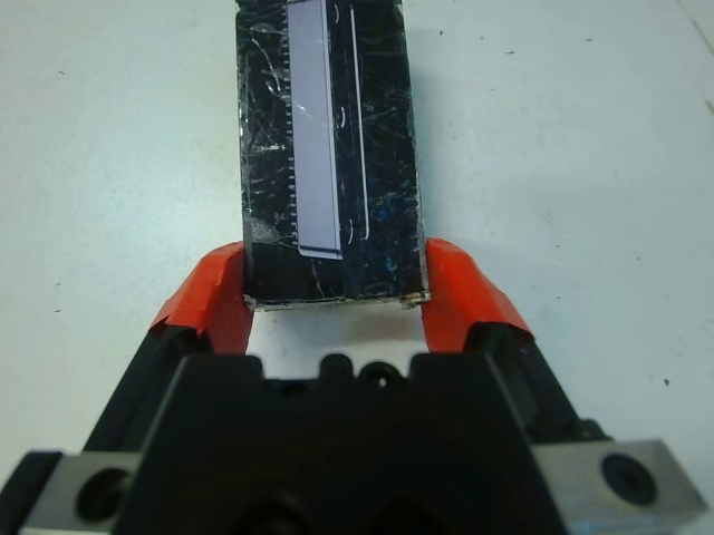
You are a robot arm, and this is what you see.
Estimate the distance from the camera to pixel (x=573, y=214).
[A] 0.243 meters [B] 0.902 meters [C] 0.468 meters [D] 0.126 meters
Answer:
[D] 0.126 meters
what is distance of pixel (x=528, y=69) to the camera
[A] 0.253 meters [B] 0.140 meters
Answer:
[B] 0.140 meters
Tell me the distance from the viewpoint to pixel (x=85, y=30).
[A] 0.079 meters [B] 0.296 meters [C] 0.153 meters [D] 0.573 meters
Answer:
[C] 0.153 meters
Guess how far pixel (x=619, y=226) is from the lens.
[A] 0.078 meters [B] 0.049 meters [C] 0.199 meters [D] 0.125 meters
Answer:
[D] 0.125 meters
